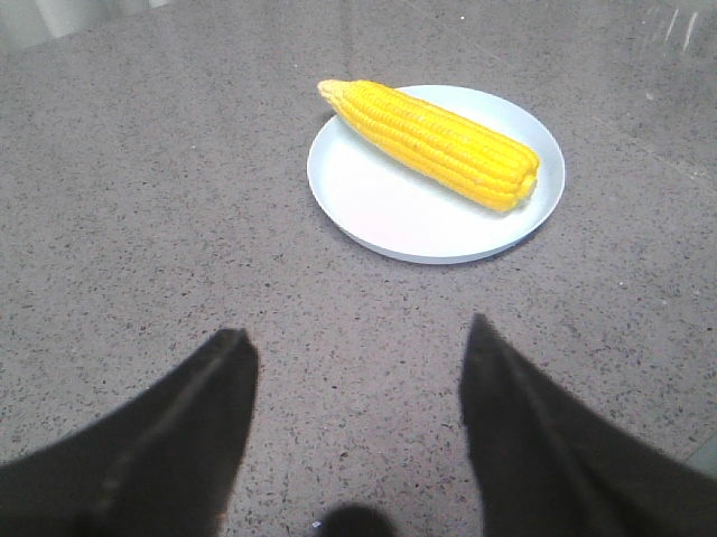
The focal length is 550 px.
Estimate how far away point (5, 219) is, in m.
0.41
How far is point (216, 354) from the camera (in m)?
0.10
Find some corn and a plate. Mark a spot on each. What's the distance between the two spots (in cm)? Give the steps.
Corn: at (468, 157), depth: about 36.0 cm
Plate: at (399, 213), depth: about 38.5 cm
Gap in the image plane: about 5.6 cm
Depth gap = 38.5 - 36.0 = 2.5 cm
Distance = sqrt(gap in the image plane^2 + depth gap^2) = sqrt(5.6^2 + 2.5^2) = 6.1 cm
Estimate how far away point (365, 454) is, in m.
0.28
